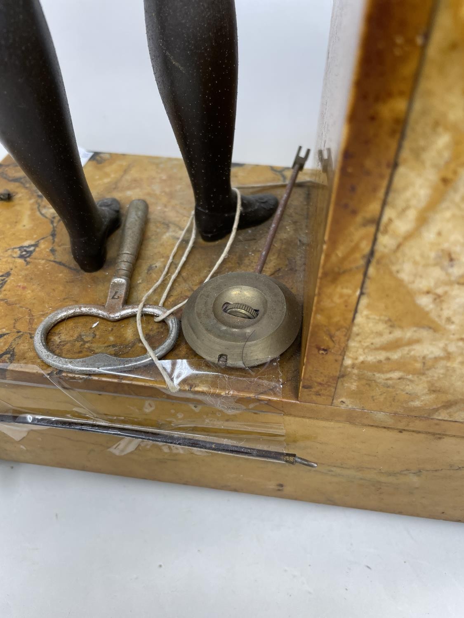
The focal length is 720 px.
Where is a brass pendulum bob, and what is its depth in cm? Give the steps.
Position in the image: (245, 310)
Edges: (219, 363), (308, 150)
Apparent size = sqrt((308 - 219)^2 + (363 - 150)^2) = 231 px
True size: about 8.2 cm
Distance from the camera = focal length * true size / apparent size = 720 * 8.2 / 231 = 25.6 cm
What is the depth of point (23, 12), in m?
0.229
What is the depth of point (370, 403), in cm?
23.8
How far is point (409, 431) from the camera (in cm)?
25.2
